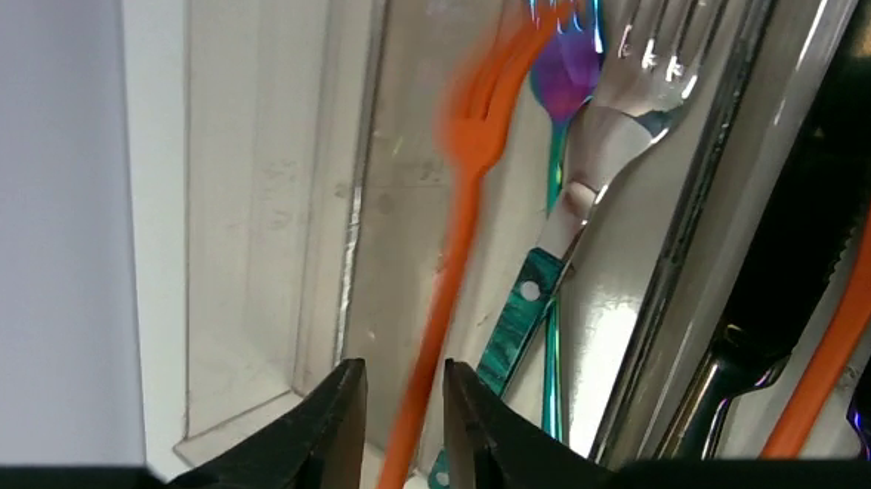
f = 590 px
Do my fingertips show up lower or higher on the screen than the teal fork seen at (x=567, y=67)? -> Lower.
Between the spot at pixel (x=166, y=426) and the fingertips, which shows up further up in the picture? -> The fingertips.
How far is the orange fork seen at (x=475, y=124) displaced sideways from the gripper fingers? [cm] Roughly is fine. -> 2 cm right.
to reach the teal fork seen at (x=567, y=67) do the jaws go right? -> Yes.
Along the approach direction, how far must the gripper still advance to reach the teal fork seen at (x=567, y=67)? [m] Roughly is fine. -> 0.08 m.
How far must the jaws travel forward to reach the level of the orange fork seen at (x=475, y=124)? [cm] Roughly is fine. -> 8 cm.
